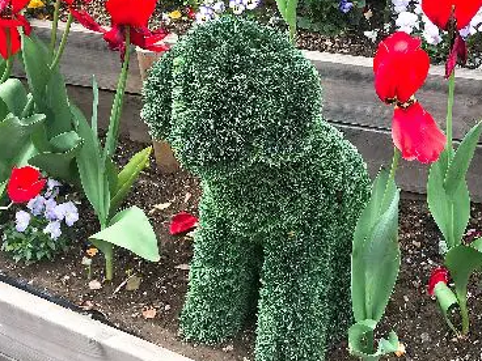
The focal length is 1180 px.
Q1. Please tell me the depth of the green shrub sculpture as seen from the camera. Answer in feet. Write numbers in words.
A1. Four feet

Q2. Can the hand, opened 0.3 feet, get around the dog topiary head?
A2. No

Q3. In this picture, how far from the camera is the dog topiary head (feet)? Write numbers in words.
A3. Four feet

